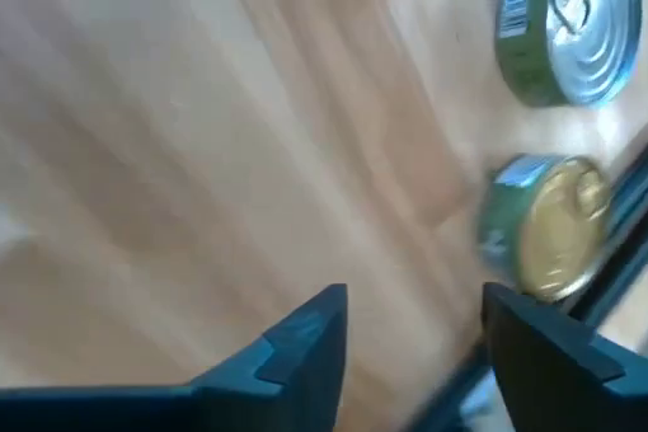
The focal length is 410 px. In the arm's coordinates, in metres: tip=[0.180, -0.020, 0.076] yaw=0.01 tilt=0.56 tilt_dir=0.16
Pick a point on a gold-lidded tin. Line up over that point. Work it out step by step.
Gold-lidded tin: at (544, 214)
Spot straight below the gripper: (298, 223)
Gap right in the picture ≈ 0.136 m
Gap up in the picture ≈ -0.007 m, after correcting for the viewing angle (in raw pixels, the point is above the landing spot)
Picture right, in the arm's axes = (cos(yaw), sin(yaw)) = (cos(0.01), sin(0.01)) = (1.000, 0.010)
Picture up, in the arm's axes = (-sin(yaw), cos(yaw)) = (-0.010, 1.000)
Move = gap right × picture right + gap up × picture up = 0.136 × (1.000, 0.010) + (-0.007) × (-0.010, 1.000) = (0.136, -0.006) m
Goal = tip + move = (0.180, -0.020) + (0.136, -0.006) = (0.316, -0.026) m
Distance to move = √(0.136² + (-0.006)²) = 0.136 m
Lined up before the move (within 0.02 m)? 0.136 ≥ 0.02, so no
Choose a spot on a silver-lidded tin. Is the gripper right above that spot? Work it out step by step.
Silver-lidded tin: at (567, 40)
Spot straight below the gripper: (298, 223)
Gap right in the picture ≈ 0.136 m
Gap up in the picture ≈ 0.084 m
Picture right, in the arm's axes = (cos(yaw), sin(yaw)) = (cos(0.01), sin(0.01)) = (1.000, 0.010)
Picture up, in the arm's axes = (-sin(yaw), cos(yaw)) = (-0.010, 1.000)
Move = gap right × picture right + gap up × picture up = 0.136 × (1.000, 0.010) + 0.084 × (-0.010, 1.000) = (0.135, 0.085) m
Goal = tip + move = (0.180, -0.020) + (0.135, 0.085) = (0.315, 0.065) m
Distance to move = √(0.135² + 0.085²) = 0.160 m
Lined up (within 0.02 m)? 0.160 ≥ 0.02, so no
